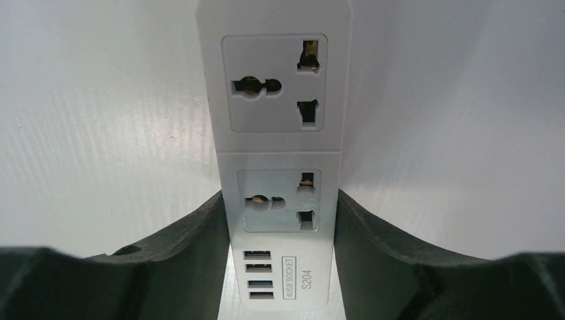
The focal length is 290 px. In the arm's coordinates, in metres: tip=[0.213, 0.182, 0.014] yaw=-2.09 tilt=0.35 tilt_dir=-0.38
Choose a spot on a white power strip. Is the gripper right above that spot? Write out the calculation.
White power strip: at (275, 41)
Where the gripper would land: (281, 192)
Error right in the picture ≈ 0.000 m
Error up in the picture ≈ 0.077 m
Picture right, in the arm's axes = (cos(yaw), sin(yaw)) = (cos(-2.09), sin(-2.09)) = (-0.496, -0.868)
Picture up, in the arm's axes = (-sin(yaw), cos(yaw)) = (0.868, -0.496)
Move = error right × picture right + error up × picture up = 0.000 × (-0.496, -0.868) + 0.077 × (0.868, -0.496) = (0.067, -0.038) m
Target = tip + move = (0.213, 0.182) + (0.067, -0.038) = (0.280, 0.144) m
Length of the move = √(0.067² + (-0.038)²) = 0.077 m
Lined up (within 0.02 m)? 0.077 ≥ 0.02, so no
